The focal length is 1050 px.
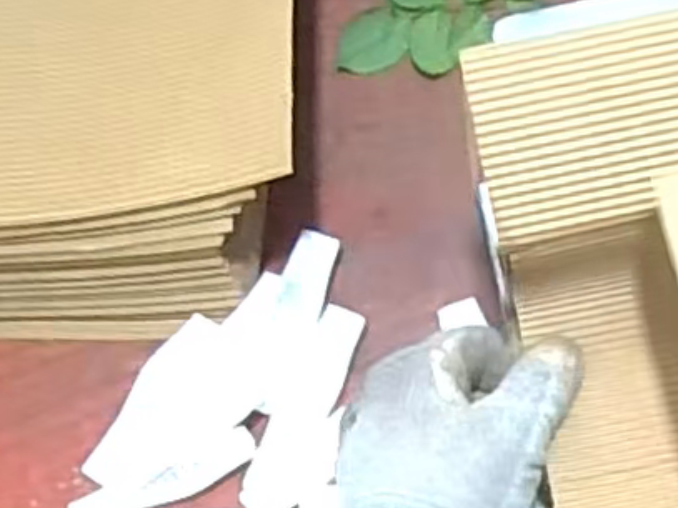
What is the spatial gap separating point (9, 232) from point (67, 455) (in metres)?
0.11

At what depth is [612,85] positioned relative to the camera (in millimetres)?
348

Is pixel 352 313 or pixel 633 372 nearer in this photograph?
pixel 633 372

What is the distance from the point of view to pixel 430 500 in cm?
33.0

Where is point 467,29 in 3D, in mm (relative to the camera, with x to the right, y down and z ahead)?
(70, -122, 567)

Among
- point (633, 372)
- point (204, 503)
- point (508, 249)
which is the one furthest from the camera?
point (204, 503)

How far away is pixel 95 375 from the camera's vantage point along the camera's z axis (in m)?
0.53

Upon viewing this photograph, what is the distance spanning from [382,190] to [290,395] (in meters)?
0.12

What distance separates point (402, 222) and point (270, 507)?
158mm

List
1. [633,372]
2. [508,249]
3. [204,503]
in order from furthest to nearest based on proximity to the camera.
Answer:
[204,503] → [633,372] → [508,249]

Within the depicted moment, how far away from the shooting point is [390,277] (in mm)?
535

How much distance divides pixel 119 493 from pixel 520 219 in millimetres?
264

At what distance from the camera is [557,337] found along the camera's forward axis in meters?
0.38

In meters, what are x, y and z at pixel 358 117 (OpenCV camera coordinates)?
(0.012, -0.073, 0.570)

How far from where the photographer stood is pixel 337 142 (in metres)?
0.57

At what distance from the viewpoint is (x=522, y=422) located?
0.34 meters

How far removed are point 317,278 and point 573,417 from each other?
0.18 metres

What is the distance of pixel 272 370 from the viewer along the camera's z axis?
0.51m

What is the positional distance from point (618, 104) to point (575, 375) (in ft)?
0.32

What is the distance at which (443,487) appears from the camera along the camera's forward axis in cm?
33.1

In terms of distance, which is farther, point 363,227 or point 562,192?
point 363,227

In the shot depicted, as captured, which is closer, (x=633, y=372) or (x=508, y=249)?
(x=508, y=249)

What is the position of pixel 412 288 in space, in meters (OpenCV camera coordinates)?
(0.038, 0.018, 0.531)
